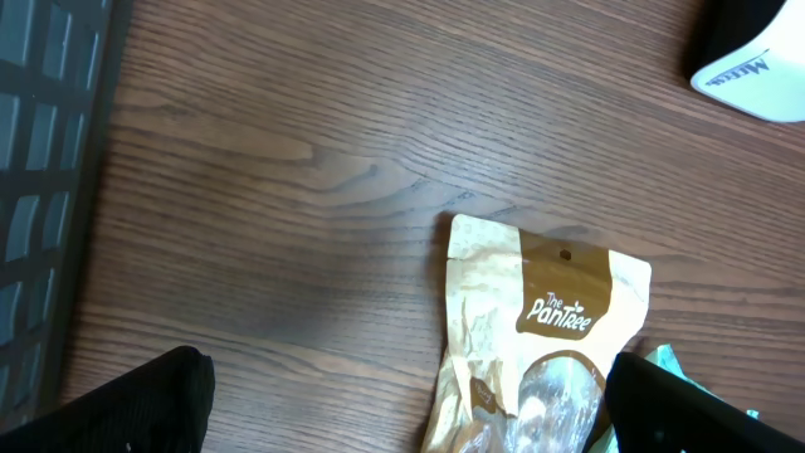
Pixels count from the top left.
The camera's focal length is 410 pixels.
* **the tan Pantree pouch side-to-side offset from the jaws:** Right: 8 cm.
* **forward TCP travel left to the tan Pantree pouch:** 12 cm.
